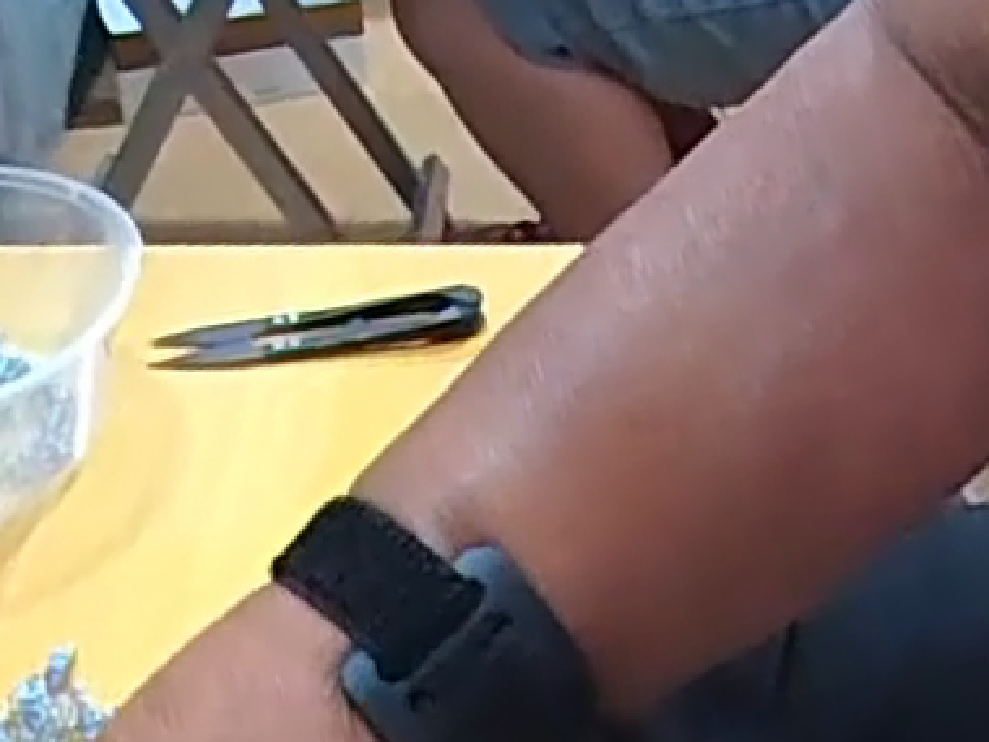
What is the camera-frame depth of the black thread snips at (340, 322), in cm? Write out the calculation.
Edge pixels: (162, 360), (485, 307)
True span across the line of sight ≈ 10.4 cm
Span in pixels = sqrt((485 - 162)^2 + (360 - 307)^2) = 327 px
Focal length ≈ 1670 px
Depth = focal length * true span / span in pixels = 1670 * 10.4 / 327 = 53.1 cm
